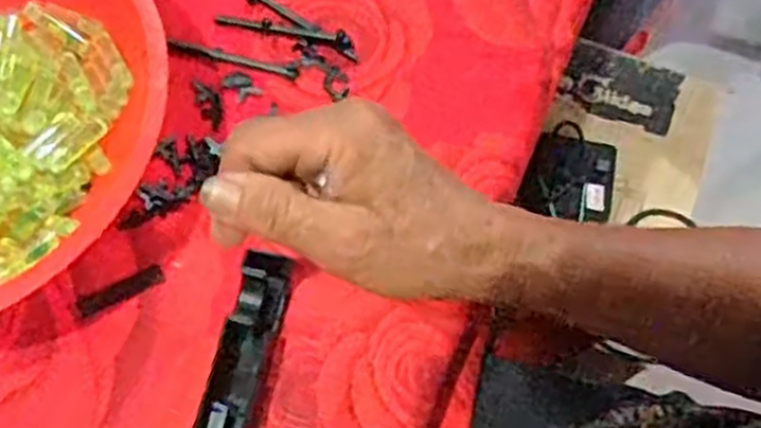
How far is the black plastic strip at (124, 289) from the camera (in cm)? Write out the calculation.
Edge pixels: (74, 313), (163, 273)
True size ≈ 5.0 cm
Apparent size = sqrt((163 - 74)^2 + (313 - 273)^2) = 98 px
Focal length ≈ 850 px
Depth = focal length * true size / apparent size = 850 * 5.0 / 98 = 43.4 cm
